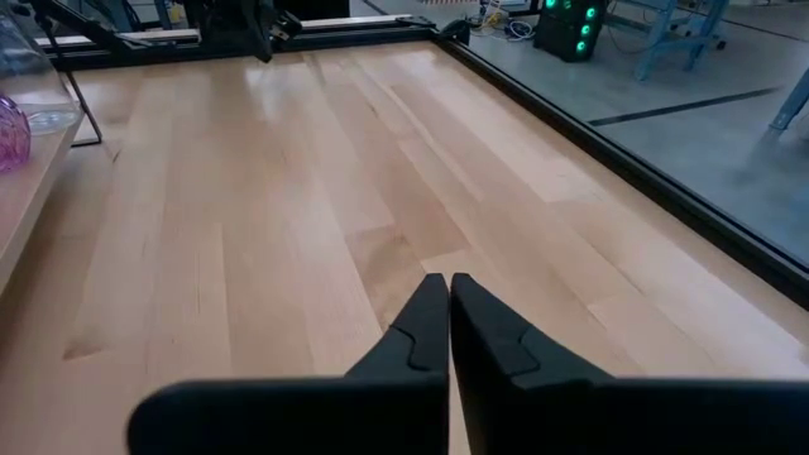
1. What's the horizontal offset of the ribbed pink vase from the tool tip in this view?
310 millimeters left
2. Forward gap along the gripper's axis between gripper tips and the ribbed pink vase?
227 millimeters
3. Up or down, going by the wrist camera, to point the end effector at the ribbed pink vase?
up
